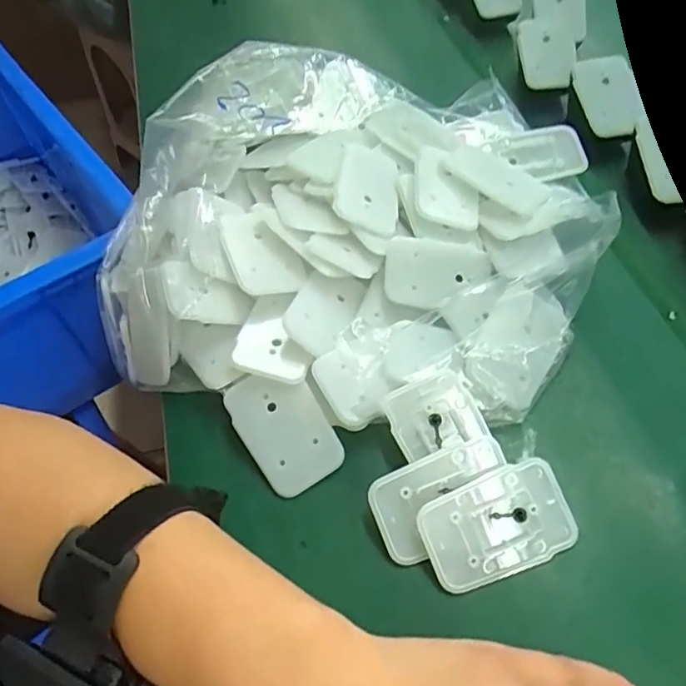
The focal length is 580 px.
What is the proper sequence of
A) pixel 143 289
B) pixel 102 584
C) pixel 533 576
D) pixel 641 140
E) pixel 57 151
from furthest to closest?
1. pixel 57 151
2. pixel 641 140
3. pixel 143 289
4. pixel 533 576
5. pixel 102 584

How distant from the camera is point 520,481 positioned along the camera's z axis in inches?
10.74

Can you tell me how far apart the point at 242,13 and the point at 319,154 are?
0.35 metres

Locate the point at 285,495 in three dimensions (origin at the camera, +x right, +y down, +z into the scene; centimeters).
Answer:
(-3.0, 8.0, 30.2)

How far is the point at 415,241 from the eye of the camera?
34.0 centimetres

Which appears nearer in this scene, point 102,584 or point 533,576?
point 102,584

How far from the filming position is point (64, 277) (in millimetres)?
380

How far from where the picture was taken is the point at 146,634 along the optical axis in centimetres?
20.7

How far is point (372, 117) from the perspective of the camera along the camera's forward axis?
15.76 inches

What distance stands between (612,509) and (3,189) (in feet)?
2.03

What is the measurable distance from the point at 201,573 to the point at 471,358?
0.562 ft

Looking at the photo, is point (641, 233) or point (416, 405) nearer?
point (416, 405)

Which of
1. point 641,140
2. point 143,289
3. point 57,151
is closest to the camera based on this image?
point 143,289

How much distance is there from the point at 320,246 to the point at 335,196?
1.29 inches

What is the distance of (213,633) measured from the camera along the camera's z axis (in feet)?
0.66

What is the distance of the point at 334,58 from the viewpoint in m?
0.41

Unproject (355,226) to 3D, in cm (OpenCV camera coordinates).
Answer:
(0.7, -7.0, 34.5)

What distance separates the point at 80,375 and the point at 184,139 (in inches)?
8.70

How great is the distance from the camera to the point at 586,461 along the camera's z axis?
0.29 metres

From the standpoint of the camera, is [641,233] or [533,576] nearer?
[533,576]

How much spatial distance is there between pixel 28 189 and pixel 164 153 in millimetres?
307

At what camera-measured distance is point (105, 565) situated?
21.7cm

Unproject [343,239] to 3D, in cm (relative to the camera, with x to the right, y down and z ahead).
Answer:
(0.0, -6.2, 34.3)
